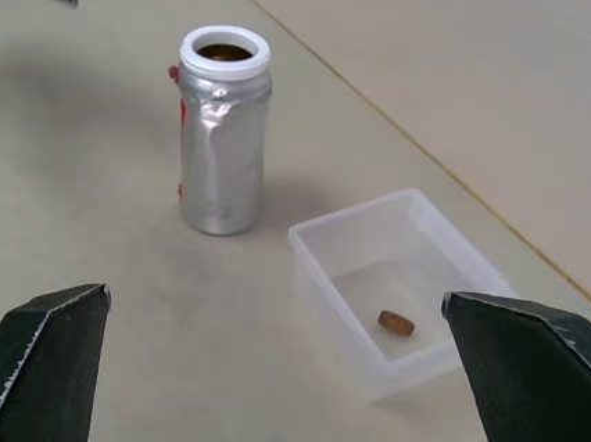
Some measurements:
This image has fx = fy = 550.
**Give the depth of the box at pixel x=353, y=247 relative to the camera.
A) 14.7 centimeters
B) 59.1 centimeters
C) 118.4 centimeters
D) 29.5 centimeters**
D) 29.5 centimeters

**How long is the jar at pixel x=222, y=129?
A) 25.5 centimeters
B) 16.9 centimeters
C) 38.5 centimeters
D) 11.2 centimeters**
D) 11.2 centimeters

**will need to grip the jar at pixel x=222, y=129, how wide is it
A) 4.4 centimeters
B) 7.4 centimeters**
A) 4.4 centimeters

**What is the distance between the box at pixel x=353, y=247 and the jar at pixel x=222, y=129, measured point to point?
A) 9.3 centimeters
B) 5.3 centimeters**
A) 9.3 centimeters

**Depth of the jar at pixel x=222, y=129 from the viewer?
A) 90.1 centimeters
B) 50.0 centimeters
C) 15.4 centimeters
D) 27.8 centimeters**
D) 27.8 centimeters

